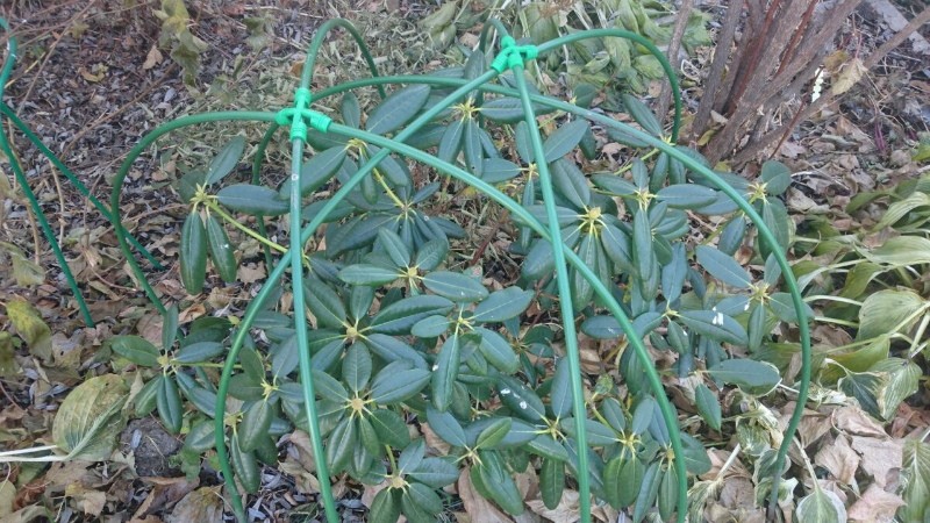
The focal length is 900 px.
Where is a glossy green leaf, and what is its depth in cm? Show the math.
Pixel: (408, 313)
Edges: (371, 326), (448, 300)
Size in the image = √((448 − 371)² + (326 − 300)²) = 81 px
Actual size ≈ 10.3 cm
Depth = focal length × actual size ÷ size in the image = 900 × 10.3 ÷ 81 = 114.4 cm
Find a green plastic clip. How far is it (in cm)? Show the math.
Pixel: (302, 116)
Edges: (281, 109), (327, 130)
Size in the image = √((327 − 281)² + (130 − 109)²) = 51 px
Actual size ≈ 6.1 cm
Depth = focal length × actual size ÷ size in the image = 900 × 6.1 ÷ 51 = 107.6 cm
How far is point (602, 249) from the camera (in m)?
1.221
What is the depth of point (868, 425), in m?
1.495
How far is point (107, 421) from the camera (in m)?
1.464
